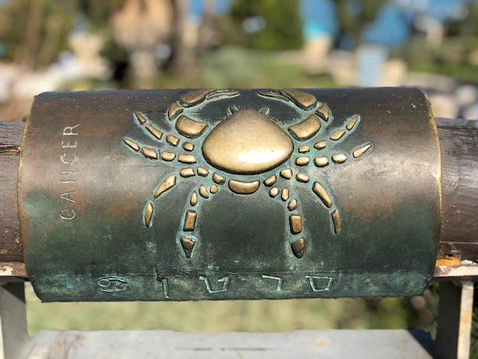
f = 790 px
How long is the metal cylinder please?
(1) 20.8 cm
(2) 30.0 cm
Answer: 2
